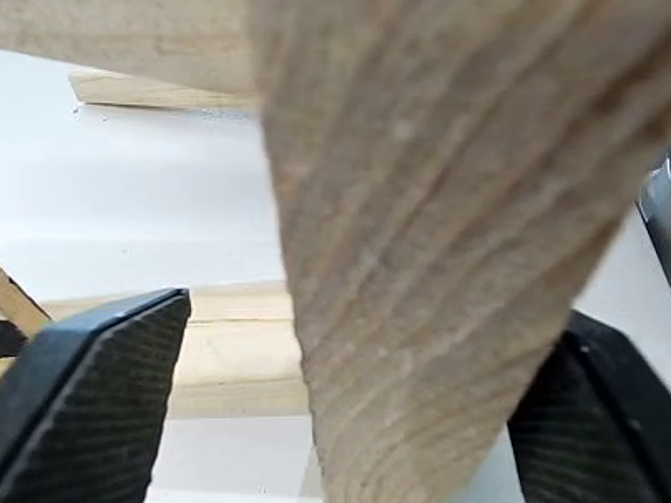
In this picture, how far from the camera is the point at (651, 309) in millimetres? Roughly is fine. 172 millimeters.
What's the distance to the point at (333, 384) from the camera position in millimetres? Roughly is fine. 69 millimeters.
distance from camera to the point at (93, 334) in millimetres? Roughly is fine. 68 millimeters.
how far away is the point at (200, 115) from the camera in this shot
Give it in millimetres. Roughly is fine. 293 millimeters.
What distance separates the point at (333, 384) from the point at (93, 334) in millimetres? Roughly is fine. 33 millimeters.
Need depth of the point at (417, 385) from the camera. Give it in millimetres. Roughly is fine. 65 millimeters.
